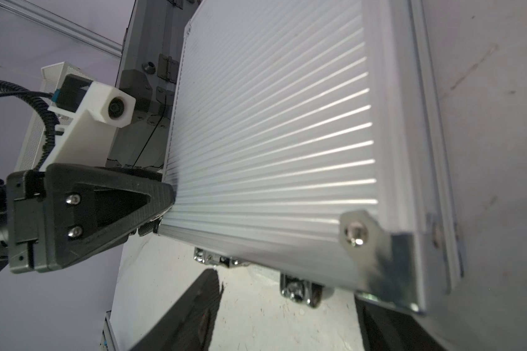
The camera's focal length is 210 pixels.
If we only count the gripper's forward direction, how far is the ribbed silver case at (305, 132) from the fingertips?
~1.2 cm
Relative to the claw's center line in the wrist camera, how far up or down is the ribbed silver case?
6.2 cm up
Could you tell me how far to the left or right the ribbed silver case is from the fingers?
0.7 cm to the right
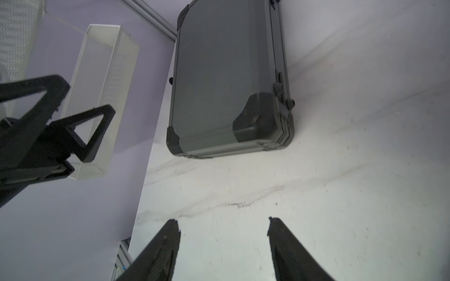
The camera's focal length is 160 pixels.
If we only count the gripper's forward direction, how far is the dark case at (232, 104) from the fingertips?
~14.6 cm
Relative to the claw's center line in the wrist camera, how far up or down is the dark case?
3.1 cm up
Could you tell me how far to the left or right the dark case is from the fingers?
1.2 cm to the right
